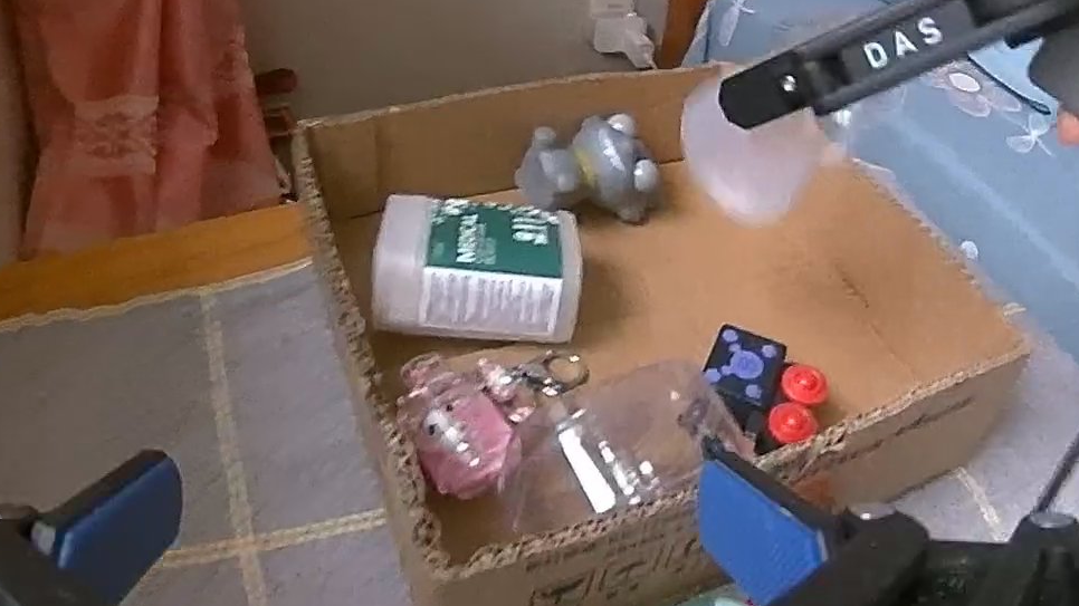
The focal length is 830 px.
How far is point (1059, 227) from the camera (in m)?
0.66
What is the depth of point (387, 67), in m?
1.27
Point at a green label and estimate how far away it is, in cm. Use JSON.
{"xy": [470, 232], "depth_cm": 34.6}
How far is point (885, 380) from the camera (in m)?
0.34
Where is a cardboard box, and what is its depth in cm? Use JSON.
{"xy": [868, 297], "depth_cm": 36.8}
